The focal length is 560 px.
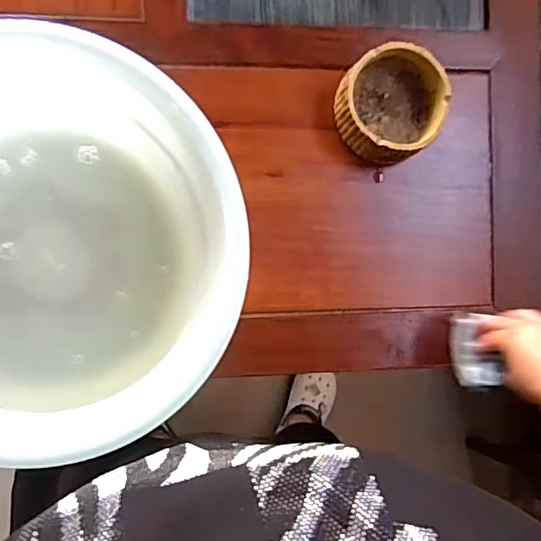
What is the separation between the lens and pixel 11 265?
0.556m

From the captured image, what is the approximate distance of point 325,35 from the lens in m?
0.706

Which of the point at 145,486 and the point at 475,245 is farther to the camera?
the point at 475,245

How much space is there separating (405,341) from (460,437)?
2.672 feet

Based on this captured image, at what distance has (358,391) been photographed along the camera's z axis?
1.323 m

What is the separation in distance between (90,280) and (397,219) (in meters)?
0.373

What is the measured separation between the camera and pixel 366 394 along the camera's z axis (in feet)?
4.333

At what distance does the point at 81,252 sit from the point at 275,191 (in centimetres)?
23.0

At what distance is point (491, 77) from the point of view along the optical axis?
74.0 cm

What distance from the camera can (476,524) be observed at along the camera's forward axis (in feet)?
0.850

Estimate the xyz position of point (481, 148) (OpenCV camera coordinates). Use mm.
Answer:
(251, -141, 732)

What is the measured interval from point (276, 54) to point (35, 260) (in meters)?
0.362

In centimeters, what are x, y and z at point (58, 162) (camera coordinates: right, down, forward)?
(-21.1, -10.3, 55.4)

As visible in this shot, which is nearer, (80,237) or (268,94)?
(80,237)

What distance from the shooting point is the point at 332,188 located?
0.692 meters

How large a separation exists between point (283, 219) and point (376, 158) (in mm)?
126

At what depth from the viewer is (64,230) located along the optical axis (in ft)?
1.835

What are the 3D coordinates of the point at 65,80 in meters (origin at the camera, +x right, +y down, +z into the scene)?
(-0.198, -0.177, 0.546)

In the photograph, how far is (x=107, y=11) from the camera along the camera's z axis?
0.645 m

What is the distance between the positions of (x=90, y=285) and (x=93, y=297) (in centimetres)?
1.3

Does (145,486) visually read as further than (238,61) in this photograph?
No

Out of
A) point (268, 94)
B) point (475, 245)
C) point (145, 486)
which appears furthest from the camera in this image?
point (475, 245)

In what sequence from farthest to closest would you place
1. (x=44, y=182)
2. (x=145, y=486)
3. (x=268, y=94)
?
1. (x=268, y=94)
2. (x=44, y=182)
3. (x=145, y=486)
